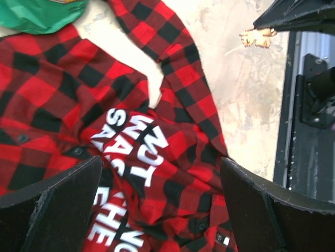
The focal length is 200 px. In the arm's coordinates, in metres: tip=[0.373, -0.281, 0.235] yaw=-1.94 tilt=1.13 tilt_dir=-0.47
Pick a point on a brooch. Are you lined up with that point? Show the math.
Brooch: pixel (257, 37)
Going straight down, the gripper lands at: (142, 172)
Offset right in the image ≈ 0.142 m
Offset up in the image ≈ 0.178 m
Image right, in the arm's axes = (cos(yaw), sin(yaw)) = (cos(-1.94), sin(-1.94)) = (-0.361, -0.933)
Image up, in the arm's axes = (-sin(yaw), cos(yaw)) = (0.933, -0.361)
Move = offset right × image right + offset up × image up = 0.142 × (-0.361, -0.933) + 0.178 × (0.933, -0.361) = (0.115, -0.197) m
Goal = tip + move = (0.373, -0.281) + (0.115, -0.197) = (0.488, -0.478) m
Distance to move = √(0.115² + (-0.197)²) = 0.228 m
Lined up (within 0.02 m)? 0.228 ≥ 0.02, so no
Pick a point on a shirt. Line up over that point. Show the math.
Shirt: pixel (52, 89)
Going straight down, the gripper lands at: (142, 172)
Offset right in the image ≈ -0.146 m
Offset up in the image ≈ 0.131 m
Image right, in the arm's axes = (cos(yaw), sin(yaw)) = (cos(-1.94), sin(-1.94)) = (-0.361, -0.933)
Image up, in the arm's axes = (-sin(yaw), cos(yaw)) = (0.933, -0.361)
Move = offset right × image right + offset up × image up = -0.146 × (-0.361, -0.933) + 0.131 × (0.933, -0.361) = (0.175, 0.089) m
Goal = tip + move = (0.373, -0.281) + (0.175, 0.089) = (0.548, -0.192) m
Distance to move = √(0.175² + 0.089²) = 0.196 m
Already lined up (within 0.02 m)? 0.196 ≥ 0.02, so no
